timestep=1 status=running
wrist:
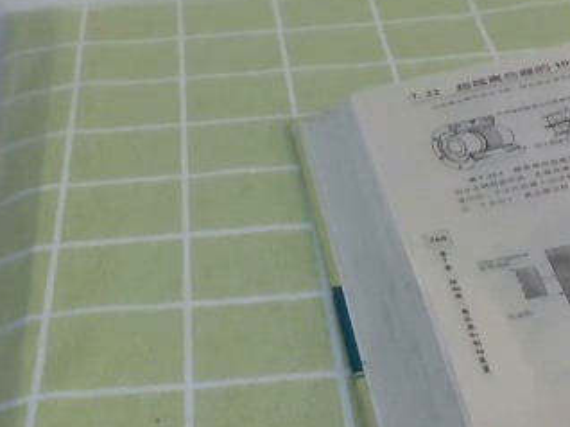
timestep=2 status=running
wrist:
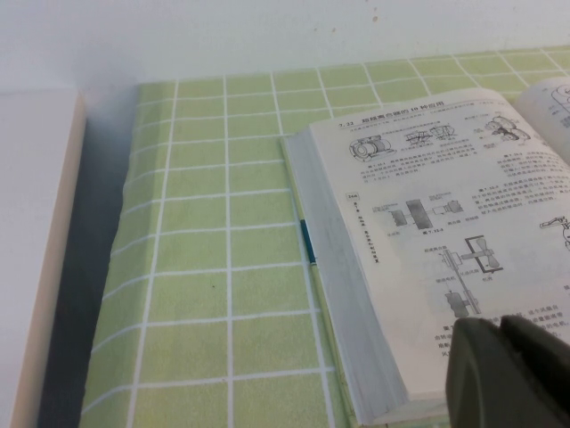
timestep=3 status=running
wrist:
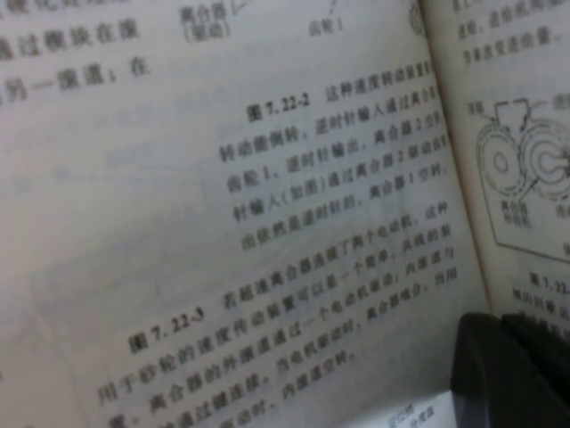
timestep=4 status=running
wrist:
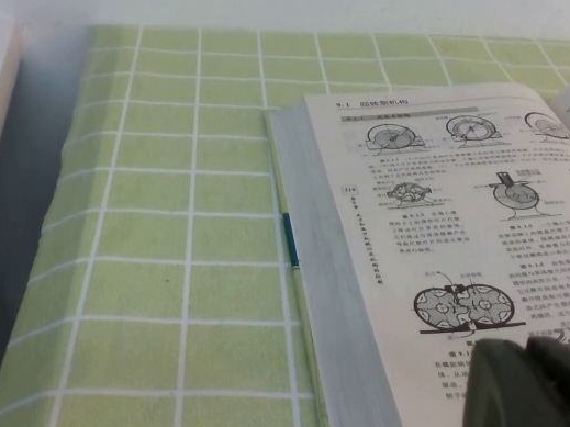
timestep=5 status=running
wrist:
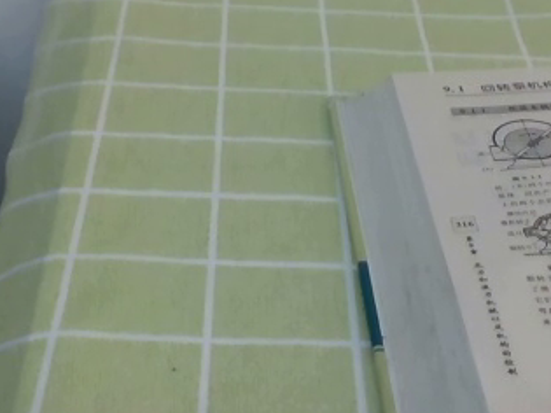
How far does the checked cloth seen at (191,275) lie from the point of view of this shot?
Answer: About 37.7 centimetres.
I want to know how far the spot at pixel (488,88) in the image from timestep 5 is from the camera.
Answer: Somewhere near 45.5 centimetres.
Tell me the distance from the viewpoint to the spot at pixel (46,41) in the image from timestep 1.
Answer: Around 56.1 centimetres.
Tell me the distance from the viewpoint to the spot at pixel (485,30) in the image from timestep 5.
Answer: I'd say 54.4 centimetres.
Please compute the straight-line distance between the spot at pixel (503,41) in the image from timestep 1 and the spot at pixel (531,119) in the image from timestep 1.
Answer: roughly 11.2 centimetres
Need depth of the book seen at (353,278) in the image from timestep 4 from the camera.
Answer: The camera is 32.3 centimetres from the book seen at (353,278) in the image from timestep 4.
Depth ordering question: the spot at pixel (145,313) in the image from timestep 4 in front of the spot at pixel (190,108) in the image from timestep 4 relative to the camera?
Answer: yep
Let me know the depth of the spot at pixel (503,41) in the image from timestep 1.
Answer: I'd say 53.4 centimetres.
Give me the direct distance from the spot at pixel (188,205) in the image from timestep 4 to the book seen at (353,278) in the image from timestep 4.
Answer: About 11.6 centimetres apart.
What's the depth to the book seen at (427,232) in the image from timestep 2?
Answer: Around 33.8 centimetres.
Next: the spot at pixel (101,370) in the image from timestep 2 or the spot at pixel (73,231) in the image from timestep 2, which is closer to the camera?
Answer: The spot at pixel (101,370) in the image from timestep 2 sits closer.
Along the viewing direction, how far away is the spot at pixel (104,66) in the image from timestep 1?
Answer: It's about 53.7 centimetres away.
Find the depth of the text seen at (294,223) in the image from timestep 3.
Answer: Approximately 9.6 centimetres.
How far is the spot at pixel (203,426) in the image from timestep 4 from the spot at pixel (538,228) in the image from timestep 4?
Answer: roughly 20.0 centimetres
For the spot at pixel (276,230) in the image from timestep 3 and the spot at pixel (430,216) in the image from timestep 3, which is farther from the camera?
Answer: It's the spot at pixel (430,216) in the image from timestep 3.
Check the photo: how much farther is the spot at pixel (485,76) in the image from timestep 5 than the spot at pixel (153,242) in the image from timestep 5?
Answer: The gap is 7.2 centimetres.
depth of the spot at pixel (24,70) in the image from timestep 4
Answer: That's 59.7 centimetres.
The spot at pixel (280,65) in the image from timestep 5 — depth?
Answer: Around 50.7 centimetres.
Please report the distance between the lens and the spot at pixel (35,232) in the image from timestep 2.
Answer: The depth is 40.4 centimetres.
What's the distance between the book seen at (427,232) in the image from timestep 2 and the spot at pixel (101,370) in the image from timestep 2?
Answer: My estimate is 21.0 centimetres.
